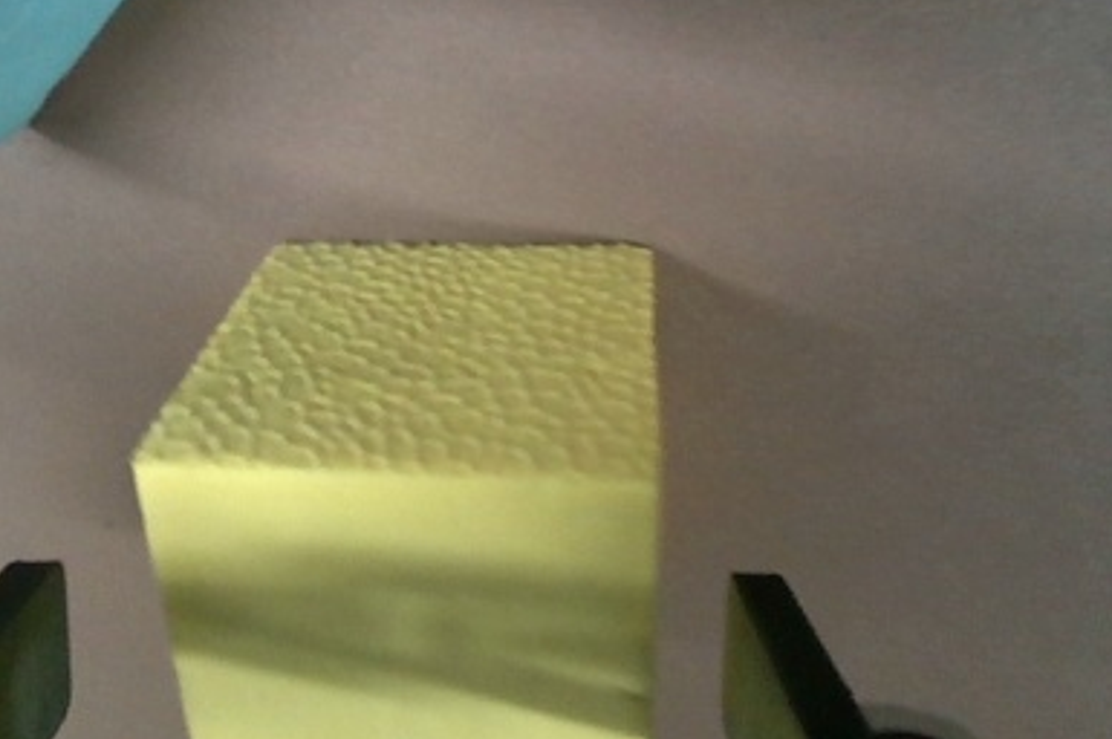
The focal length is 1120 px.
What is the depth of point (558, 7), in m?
0.160
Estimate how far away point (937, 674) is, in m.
0.197
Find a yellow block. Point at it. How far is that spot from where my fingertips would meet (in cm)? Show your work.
Where the fingertips would meet: at (398, 629), depth: about 16.4 cm
Yellow block: at (417, 587), depth: about 12.8 cm
Ahead = object depth - fingertip depth = 12.8 - 16.4 = -3.6 cm
Right of the fingertips: about 0.4 cm
Down from the fingertips: about -1.9 cm
Distance = sqrt(ahead^2 + right^2 + down^2) = sqrt((-3.6)^2 + 0.4^2 + (-1.9)^2) = 4.1 cm
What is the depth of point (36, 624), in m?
0.140
